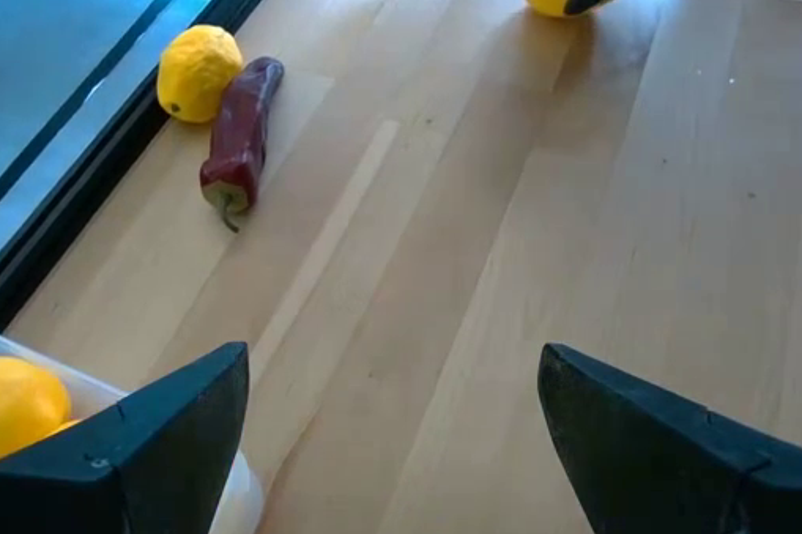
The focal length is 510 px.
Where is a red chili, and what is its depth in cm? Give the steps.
Location: (233, 166)
Edges: (211, 135), (265, 147)
Apparent size = √((265 − 211)² + (147 − 135)²) = 55 px
True size ≈ 3.2 cm
Depth = focal length × true size ÷ apparent size = 510 × 3.2 ÷ 55 = 29.7 cm
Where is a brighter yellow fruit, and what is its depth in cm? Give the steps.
Location: (202, 59)
Edges: (173, 113), (219, 29)
Apparent size = √((219 − 173)² + (113 − 29)²) = 96 px
True size ≈ 6.2 cm
Depth = focal length × true size ÷ apparent size = 510 × 6.2 ÷ 96 = 32.9 cm
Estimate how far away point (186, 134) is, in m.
0.35
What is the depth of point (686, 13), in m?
0.34
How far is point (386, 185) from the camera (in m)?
0.30
